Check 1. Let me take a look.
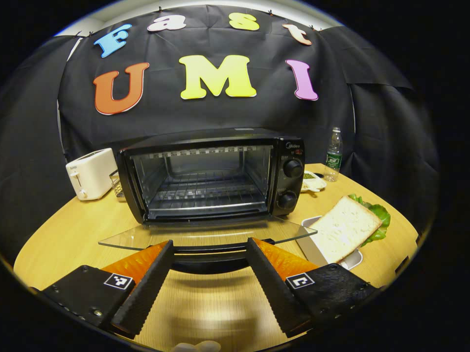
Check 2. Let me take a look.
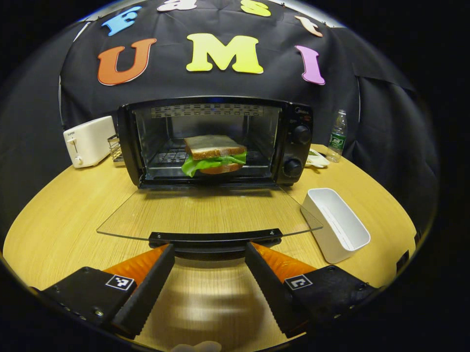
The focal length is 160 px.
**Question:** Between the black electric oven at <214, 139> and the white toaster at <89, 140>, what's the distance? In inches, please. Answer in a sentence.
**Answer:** The straight-line distance between the black electric oven at <214, 139> and the white toaster at <89, 140> is 14.5 in.

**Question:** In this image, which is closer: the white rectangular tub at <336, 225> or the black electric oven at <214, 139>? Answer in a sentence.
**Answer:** In the depth comparison of the white rectangular tub at <336, 225> and the black electric oven at <214, 139>, the closer one is the white rectangular tub.

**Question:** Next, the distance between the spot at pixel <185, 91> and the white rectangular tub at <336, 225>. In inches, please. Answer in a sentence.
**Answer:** Between the spot at pixel <185, 91> and the white rectangular tub at <336, 225>, the distance is 25.5 in.

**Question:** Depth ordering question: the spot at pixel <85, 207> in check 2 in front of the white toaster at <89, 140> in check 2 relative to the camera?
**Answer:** Yes

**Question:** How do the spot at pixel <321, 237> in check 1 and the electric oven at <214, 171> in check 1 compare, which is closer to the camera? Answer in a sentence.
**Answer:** Looking at the spot at pixel <321, 237> in check 1 and the electric oven at <214, 171> in check 1, what sits nearer the lens is the spot at pixel <321, 237> in check 1.

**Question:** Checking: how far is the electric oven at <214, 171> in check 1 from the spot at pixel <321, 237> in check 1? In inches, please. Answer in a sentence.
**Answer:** The vector from the electric oven at <214, 171> in check 1 to the spot at pixel <321, 237> in check 1 has a length of 13.5 in.

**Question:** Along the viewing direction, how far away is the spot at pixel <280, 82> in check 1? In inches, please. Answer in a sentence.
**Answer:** Along the camera's viewing axis, the spot at pixel <280, 82> in check 1 is 22.8 in out.

